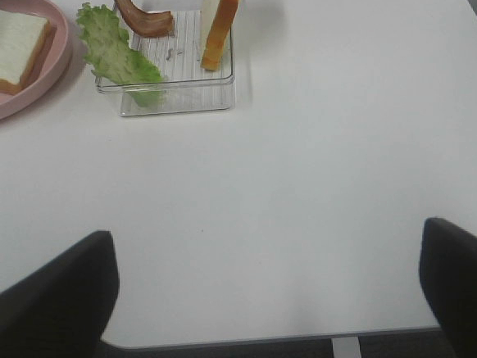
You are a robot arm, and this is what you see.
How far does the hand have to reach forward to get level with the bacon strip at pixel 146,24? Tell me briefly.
Roughly 41.0 centimeters.

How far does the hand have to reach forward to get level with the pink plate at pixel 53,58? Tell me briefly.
Roughly 37.2 centimeters.

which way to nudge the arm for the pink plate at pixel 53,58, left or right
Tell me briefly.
Left for the pink plate at pixel 53,58.

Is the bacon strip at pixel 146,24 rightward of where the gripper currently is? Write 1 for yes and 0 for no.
0

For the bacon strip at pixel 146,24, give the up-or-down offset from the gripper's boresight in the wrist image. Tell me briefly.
3.4 centimeters up in the tool frame.

